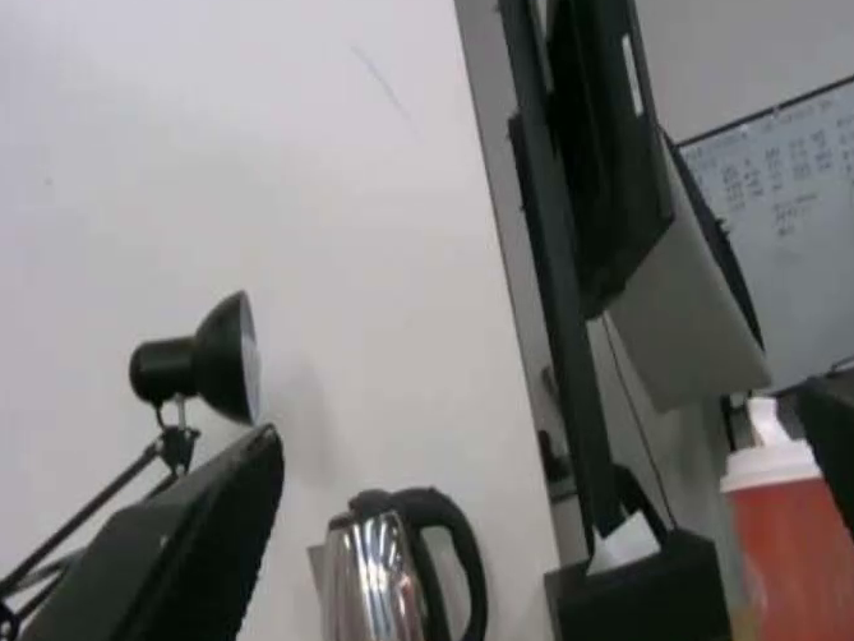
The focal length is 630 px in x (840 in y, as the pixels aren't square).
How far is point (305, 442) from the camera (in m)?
0.878
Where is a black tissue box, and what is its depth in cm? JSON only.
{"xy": [649, 616], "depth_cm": 73.5}
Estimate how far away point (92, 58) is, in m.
0.914
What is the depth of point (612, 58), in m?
0.839
